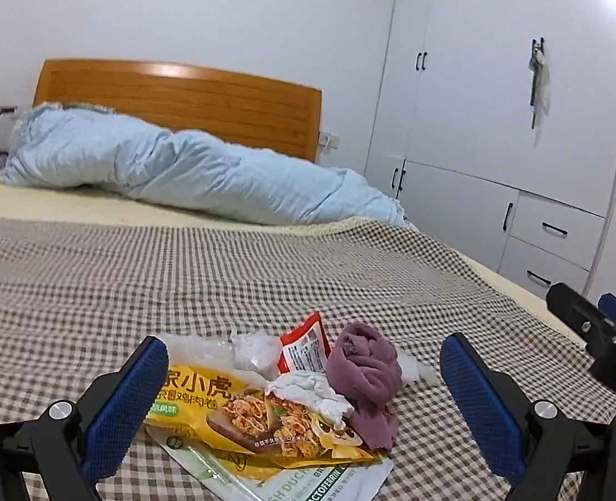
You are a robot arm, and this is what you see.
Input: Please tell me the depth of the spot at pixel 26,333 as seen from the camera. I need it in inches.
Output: 11.3in.
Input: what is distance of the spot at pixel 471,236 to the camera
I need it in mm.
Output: 1478mm.
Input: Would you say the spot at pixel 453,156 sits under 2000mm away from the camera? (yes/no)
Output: Yes.
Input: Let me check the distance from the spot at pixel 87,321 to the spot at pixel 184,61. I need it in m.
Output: 1.831m.
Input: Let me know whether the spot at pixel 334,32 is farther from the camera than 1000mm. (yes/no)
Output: Yes.
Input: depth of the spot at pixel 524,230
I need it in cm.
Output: 120.1cm.
